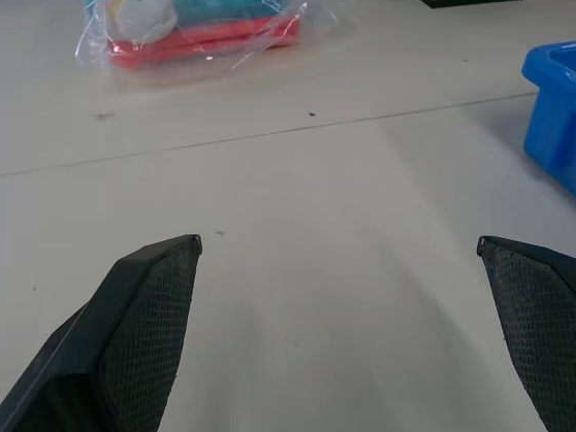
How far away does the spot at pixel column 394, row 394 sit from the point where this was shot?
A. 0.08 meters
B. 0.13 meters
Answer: B. 0.13 meters
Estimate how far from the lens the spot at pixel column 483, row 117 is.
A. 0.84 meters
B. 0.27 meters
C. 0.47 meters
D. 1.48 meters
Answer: B. 0.27 meters
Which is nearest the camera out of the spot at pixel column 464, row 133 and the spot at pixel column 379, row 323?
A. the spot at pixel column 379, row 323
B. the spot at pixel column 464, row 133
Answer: A. the spot at pixel column 379, row 323
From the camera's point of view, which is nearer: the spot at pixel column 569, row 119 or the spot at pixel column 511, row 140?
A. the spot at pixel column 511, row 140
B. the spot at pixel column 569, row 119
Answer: B. the spot at pixel column 569, row 119
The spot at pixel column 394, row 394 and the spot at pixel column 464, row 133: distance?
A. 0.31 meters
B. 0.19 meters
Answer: B. 0.19 meters
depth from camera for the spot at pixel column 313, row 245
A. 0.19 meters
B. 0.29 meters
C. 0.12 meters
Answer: A. 0.19 meters
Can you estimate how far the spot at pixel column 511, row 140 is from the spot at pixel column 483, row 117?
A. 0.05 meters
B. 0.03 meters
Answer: B. 0.03 meters
